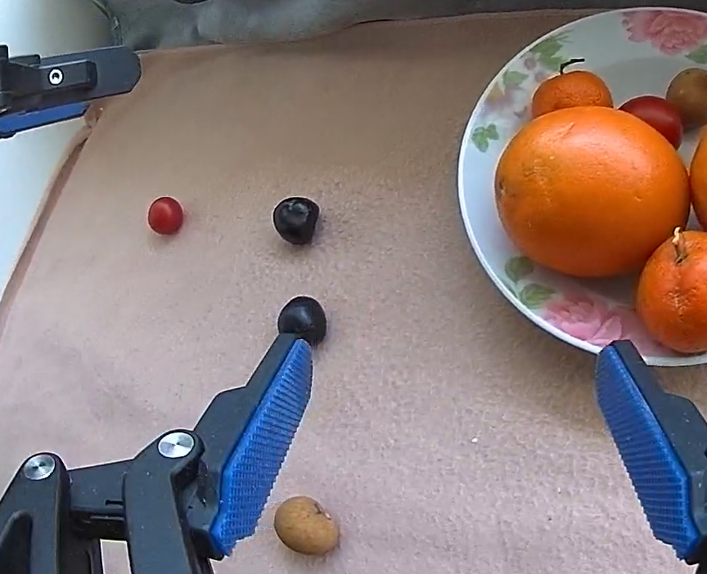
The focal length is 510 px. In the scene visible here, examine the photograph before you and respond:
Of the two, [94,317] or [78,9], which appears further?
[78,9]

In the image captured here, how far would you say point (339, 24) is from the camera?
0.292m

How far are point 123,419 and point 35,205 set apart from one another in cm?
27.4

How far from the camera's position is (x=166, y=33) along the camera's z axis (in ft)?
1.313

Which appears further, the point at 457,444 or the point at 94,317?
the point at 94,317

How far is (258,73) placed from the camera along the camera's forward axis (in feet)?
1.143

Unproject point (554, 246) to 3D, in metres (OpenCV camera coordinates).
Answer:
(0.065, -0.012, 0.155)

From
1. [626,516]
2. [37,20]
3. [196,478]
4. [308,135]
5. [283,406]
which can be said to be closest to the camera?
[196,478]

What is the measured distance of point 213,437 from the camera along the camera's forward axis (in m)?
0.085

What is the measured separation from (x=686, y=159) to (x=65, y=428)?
1.343 ft

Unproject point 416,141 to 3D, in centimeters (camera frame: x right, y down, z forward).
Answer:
(3.3, -7.7, 25.7)

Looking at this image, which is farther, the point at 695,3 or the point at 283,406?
the point at 695,3

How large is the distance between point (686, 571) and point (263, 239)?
260 mm

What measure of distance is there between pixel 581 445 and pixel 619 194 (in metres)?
0.095

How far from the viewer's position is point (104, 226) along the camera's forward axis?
1.221 feet

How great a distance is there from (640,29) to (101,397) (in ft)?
1.249

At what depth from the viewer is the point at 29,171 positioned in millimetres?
413

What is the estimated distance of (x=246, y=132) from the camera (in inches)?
12.90

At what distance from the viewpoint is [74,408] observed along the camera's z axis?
1.023 feet

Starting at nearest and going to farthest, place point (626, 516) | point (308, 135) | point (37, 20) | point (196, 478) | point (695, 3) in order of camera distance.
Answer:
point (196, 478)
point (626, 516)
point (695, 3)
point (308, 135)
point (37, 20)

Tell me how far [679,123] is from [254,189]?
0.237 meters

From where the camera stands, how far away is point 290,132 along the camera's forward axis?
1.007 feet

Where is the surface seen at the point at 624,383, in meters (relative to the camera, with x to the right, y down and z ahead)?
(0.054, 0.021, 0.091)
